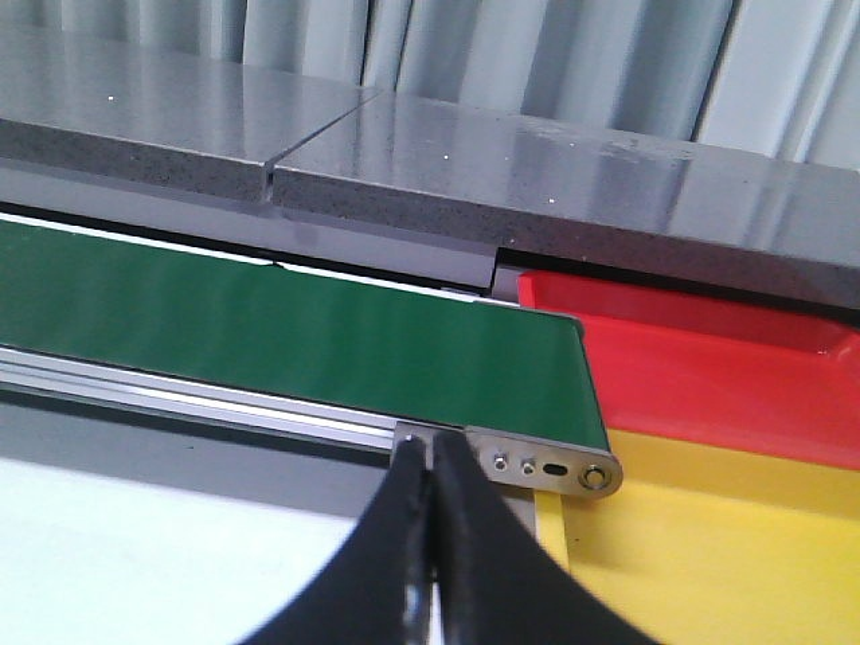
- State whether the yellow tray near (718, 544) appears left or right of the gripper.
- Right
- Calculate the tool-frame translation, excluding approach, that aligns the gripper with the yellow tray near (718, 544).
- Right by 16.1 cm / down by 18.4 cm
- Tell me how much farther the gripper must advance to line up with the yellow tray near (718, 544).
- 20.1 cm
